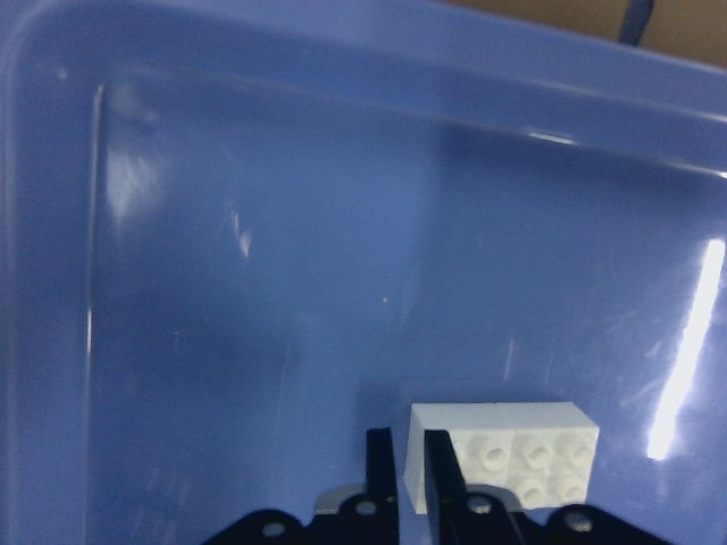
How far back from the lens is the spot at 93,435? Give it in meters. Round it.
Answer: Roughly 0.19 m.
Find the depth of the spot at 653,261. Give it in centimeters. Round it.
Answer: Around 21 cm.
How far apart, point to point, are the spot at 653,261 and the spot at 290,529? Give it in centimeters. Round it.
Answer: Roughly 18 cm.
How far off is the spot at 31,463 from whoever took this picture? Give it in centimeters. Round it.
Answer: Somewhere near 16 cm.
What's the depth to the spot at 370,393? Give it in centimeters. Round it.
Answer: 21 cm from the camera.
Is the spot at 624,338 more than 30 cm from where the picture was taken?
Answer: Nope.
